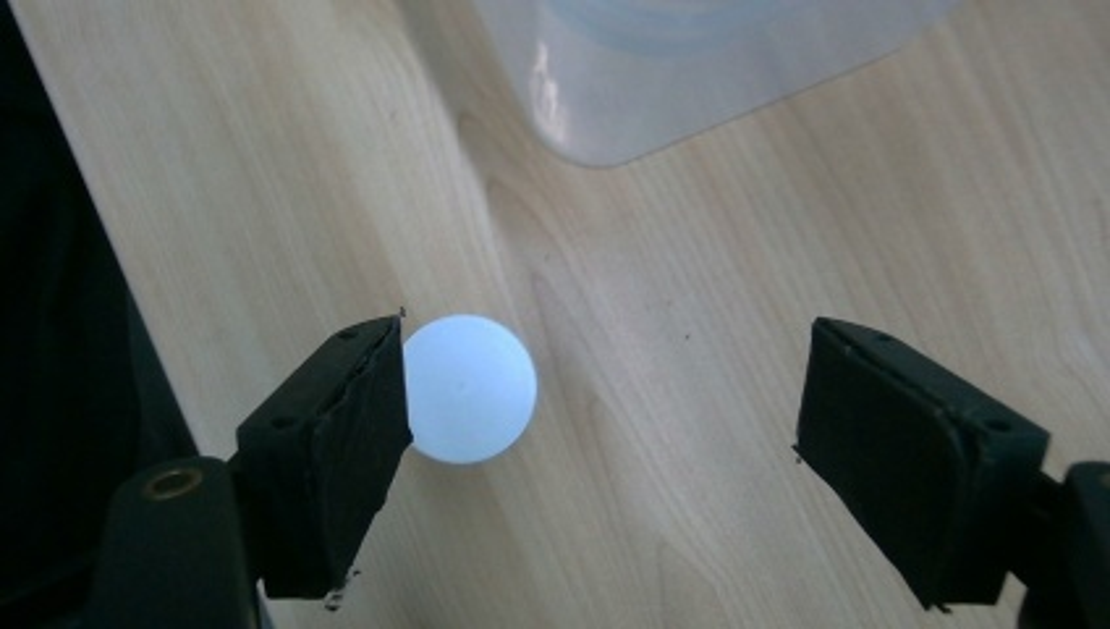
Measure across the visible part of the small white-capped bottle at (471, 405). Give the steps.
Real size ≈ 3.9 cm
Opposite edges: (471, 315), (471, 462)
Apparent size = 462 - 315 = 147 px
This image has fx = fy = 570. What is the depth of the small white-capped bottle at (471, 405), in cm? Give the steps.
Distance from the camera = focal length × real size / apparent size = 570 × 3.9 / 147 = 15.1 cm
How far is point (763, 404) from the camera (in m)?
0.214
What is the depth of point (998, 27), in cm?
23.8
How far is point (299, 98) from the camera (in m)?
0.211
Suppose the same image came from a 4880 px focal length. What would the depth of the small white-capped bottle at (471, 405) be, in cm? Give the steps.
Distance from the camera = focal length × real size / apparent size = 4880 × 3.9 / 147 = 129.5 cm
